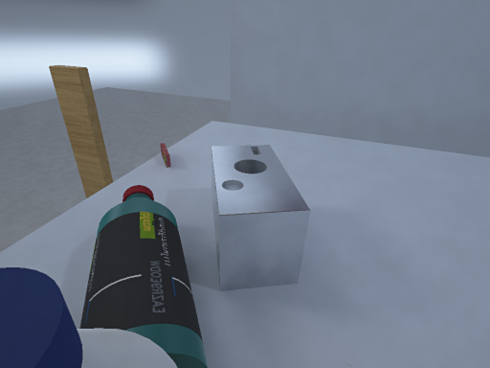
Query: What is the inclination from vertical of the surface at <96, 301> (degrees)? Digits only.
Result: 52
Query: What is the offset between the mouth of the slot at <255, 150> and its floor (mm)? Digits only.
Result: 5
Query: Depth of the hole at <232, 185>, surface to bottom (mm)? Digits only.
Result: 4
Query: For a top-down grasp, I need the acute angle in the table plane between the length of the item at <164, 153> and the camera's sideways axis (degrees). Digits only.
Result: 67
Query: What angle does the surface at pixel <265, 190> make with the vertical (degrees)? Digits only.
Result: 90
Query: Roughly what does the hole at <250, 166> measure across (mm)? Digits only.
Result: 31
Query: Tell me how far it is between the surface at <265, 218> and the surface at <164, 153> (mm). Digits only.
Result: 273
